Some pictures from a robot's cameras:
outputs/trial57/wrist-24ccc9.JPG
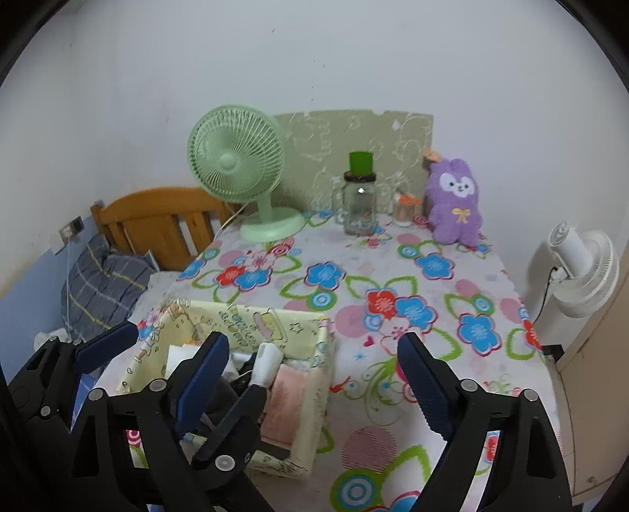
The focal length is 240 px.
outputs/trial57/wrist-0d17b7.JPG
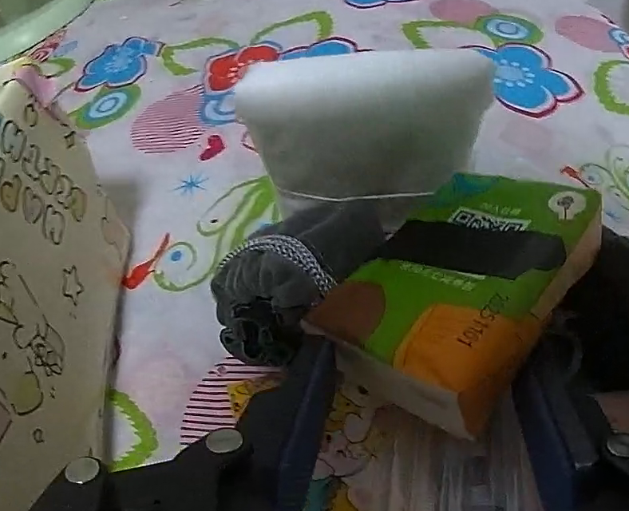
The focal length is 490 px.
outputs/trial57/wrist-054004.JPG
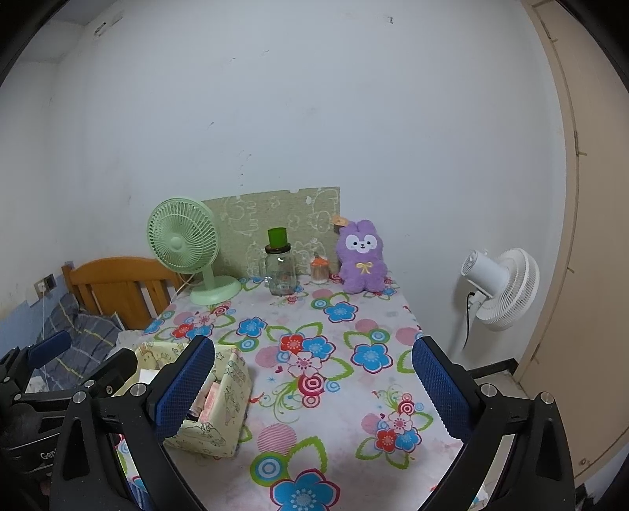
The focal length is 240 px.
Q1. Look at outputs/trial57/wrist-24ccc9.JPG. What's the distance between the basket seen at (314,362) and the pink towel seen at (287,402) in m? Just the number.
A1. 0.067

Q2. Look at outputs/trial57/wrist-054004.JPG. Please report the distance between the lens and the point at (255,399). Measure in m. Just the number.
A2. 0.357

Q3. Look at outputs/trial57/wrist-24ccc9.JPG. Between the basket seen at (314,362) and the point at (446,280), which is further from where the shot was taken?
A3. point at (446,280)

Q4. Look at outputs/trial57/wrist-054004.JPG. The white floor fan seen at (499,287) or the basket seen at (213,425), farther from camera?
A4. white floor fan

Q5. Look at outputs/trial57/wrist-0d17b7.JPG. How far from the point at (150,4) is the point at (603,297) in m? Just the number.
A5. 0.474

